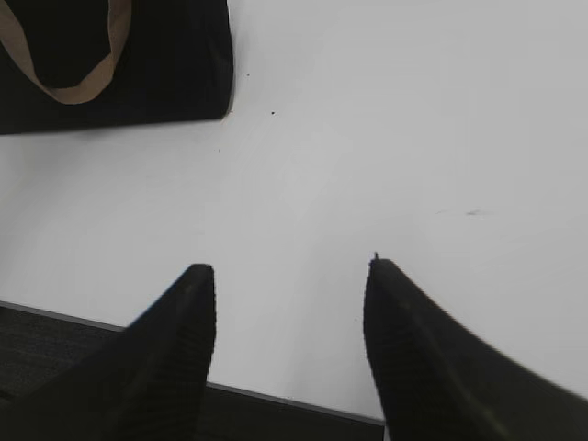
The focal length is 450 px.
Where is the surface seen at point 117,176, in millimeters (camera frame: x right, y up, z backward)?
(-172, 26, -436)

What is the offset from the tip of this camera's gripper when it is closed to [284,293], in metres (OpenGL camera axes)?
(-0.008, -0.048, -0.246)

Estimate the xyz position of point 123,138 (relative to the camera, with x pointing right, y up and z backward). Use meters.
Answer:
(-0.176, 0.067, -0.463)

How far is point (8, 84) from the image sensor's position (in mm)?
424

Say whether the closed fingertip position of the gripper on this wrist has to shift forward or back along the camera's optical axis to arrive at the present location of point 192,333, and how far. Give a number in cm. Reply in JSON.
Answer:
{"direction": "back", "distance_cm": 2.5}

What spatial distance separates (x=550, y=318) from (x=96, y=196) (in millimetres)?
402

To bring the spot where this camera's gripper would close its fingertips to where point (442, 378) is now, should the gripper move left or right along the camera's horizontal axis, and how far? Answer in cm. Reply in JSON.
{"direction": "right", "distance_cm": 2.4}

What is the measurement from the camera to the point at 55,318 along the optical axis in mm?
371

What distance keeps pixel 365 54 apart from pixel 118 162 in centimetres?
30.1

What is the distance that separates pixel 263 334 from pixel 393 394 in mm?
261

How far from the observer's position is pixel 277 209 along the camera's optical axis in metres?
0.412

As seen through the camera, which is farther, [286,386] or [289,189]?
[289,189]

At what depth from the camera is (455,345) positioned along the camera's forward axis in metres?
0.080

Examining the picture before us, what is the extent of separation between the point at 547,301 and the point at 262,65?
37.3cm

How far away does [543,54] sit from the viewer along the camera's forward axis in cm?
52.4

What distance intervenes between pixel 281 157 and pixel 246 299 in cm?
15.0

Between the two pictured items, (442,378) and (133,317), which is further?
(133,317)

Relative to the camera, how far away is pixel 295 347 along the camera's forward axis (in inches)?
13.47

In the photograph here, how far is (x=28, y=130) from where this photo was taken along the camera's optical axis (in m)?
0.463

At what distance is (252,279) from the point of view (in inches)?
14.71

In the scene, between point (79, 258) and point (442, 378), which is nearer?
point (442, 378)

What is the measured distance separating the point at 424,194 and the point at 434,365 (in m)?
0.360

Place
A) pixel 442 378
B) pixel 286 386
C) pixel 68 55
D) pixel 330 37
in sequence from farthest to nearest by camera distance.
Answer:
1. pixel 330 37
2. pixel 68 55
3. pixel 286 386
4. pixel 442 378

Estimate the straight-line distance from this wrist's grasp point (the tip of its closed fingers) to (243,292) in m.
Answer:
0.255

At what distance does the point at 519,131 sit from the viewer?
0.459m

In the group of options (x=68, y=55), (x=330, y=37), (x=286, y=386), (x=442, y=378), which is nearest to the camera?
(x=442, y=378)

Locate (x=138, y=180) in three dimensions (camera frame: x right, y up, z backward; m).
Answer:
(-0.151, 0.022, -0.433)
